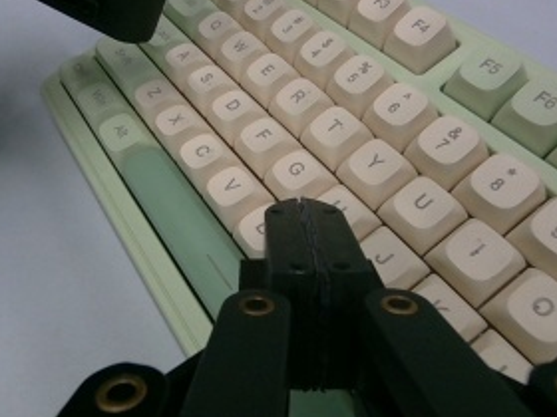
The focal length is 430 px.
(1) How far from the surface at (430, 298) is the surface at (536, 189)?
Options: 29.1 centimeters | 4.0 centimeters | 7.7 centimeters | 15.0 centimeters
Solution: 4.0 centimeters
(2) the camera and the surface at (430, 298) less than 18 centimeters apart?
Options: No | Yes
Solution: Yes
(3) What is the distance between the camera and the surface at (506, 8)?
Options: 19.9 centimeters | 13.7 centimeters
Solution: 19.9 centimeters
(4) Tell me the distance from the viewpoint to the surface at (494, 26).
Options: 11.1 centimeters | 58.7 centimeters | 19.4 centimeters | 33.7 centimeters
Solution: 19.4 centimeters
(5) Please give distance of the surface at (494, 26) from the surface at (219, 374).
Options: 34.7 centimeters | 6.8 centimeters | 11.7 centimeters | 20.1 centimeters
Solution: 20.1 centimeters
